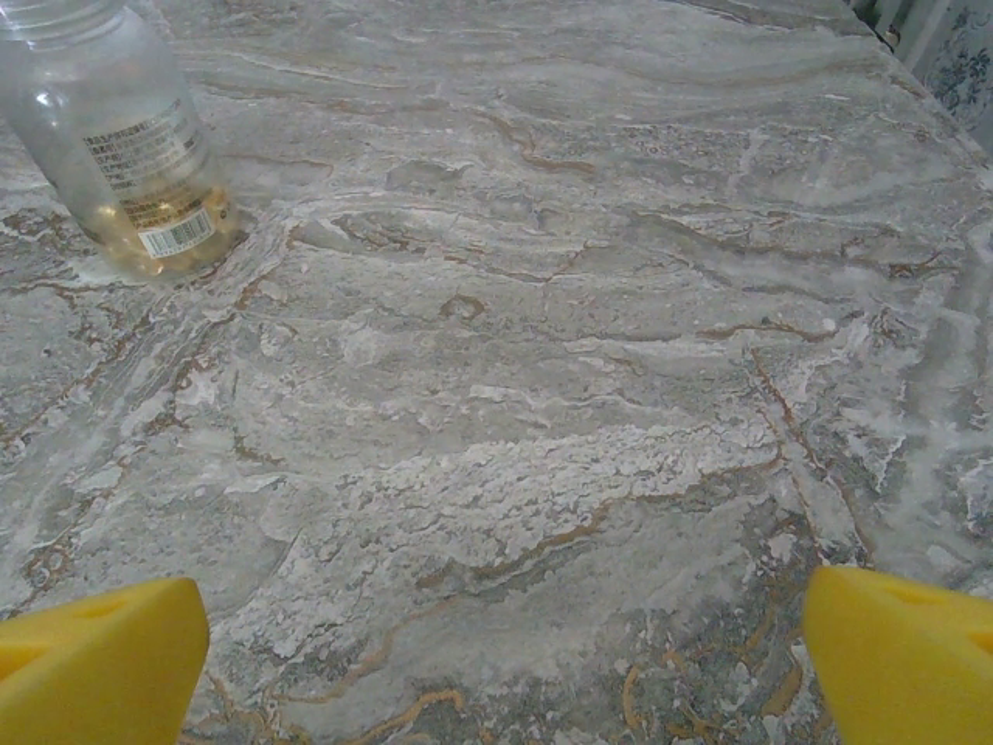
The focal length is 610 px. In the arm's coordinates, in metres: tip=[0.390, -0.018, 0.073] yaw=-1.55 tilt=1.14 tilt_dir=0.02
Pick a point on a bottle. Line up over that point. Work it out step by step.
Bottle: at (95, 93)
Where the gripper would land: (504, 689)
Offset right in the picture ≈ -0.114 m
Offset up in the picture ≈ 0.139 m
Picture right, in the arm's axes = (cos(yaw), sin(yaw)) = (cos(-1.55), sin(-1.55)) = (0.021, -1.000)
Picture up, in the arm's axes = (-sin(yaw), cos(yaw)) = (1.000, 0.021)
Move = offset right · picture right + offset up · picture up = -0.114 · (0.021, -1.000) + 0.139 · (1.000, 0.021) = (0.137, 0.117) m
New position = tip + move = (0.390, -0.018) + (0.137, 0.117) = (0.527, 0.099) m
Distance to move = √(0.137² + 0.117²) = 0.180 m
Lined up to begin with (within 0.02 m)? 0.180 ≥ 0.02, so no
